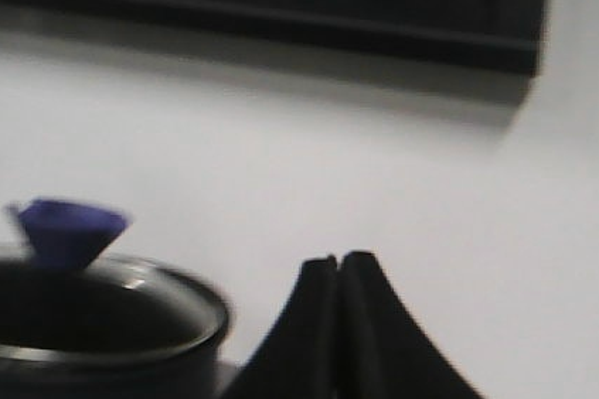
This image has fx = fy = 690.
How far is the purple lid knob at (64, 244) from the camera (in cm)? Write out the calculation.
Real size ≈ 3.7 cm
Endpoints: (62, 269), (69, 203)
Size in pixels = √((69 - 62)² + (269 - 203)²) = 66 px
Depth = focal length × real size / size in pixels = 690 × 3.7 / 66 = 38.7 cm
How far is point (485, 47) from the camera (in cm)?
51.3
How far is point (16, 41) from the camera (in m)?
0.70
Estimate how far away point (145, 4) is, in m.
0.59
